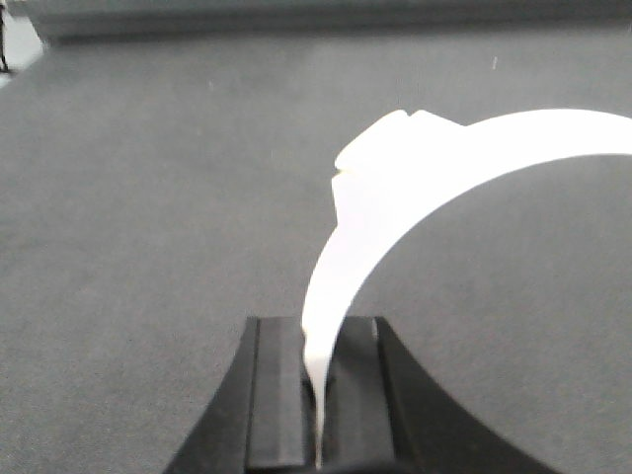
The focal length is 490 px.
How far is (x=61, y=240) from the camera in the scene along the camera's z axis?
0.500 metres

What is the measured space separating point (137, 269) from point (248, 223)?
111mm

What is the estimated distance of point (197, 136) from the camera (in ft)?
2.056

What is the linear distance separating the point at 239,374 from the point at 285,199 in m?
0.423

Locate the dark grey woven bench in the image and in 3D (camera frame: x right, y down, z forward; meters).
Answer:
(128, 197), at (-0.203, -0.025, 0.544)

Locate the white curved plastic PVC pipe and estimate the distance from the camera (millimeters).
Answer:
(374, 208), 97 millimeters

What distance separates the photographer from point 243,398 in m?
0.086

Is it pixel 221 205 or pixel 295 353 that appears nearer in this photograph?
pixel 295 353

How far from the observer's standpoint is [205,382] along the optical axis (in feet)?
1.171

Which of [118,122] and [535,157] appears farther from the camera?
[118,122]

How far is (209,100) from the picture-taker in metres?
0.695

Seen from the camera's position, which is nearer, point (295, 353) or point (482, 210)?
point (295, 353)

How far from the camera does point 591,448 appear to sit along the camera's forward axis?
29.6cm

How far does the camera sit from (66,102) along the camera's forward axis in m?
0.731

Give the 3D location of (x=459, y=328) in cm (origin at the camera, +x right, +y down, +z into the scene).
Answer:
(11.0, 8.1, 37.0)

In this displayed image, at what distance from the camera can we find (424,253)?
432mm

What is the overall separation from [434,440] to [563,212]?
17.51 inches

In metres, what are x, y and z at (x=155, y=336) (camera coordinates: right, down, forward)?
(-0.125, 0.092, 0.392)

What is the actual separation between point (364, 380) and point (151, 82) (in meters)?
0.748
